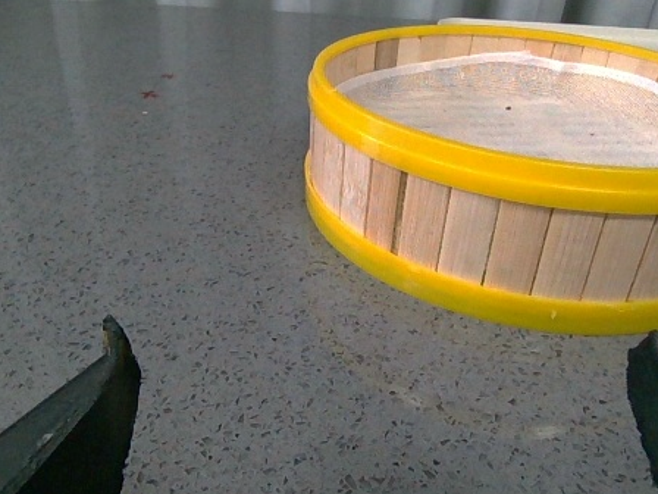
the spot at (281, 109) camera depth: 42.7 cm
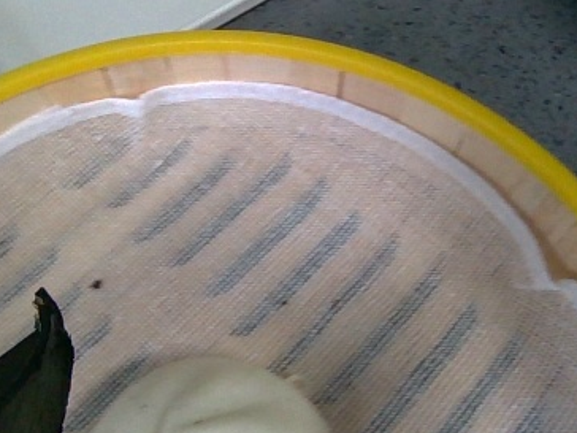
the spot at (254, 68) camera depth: 17.5 cm
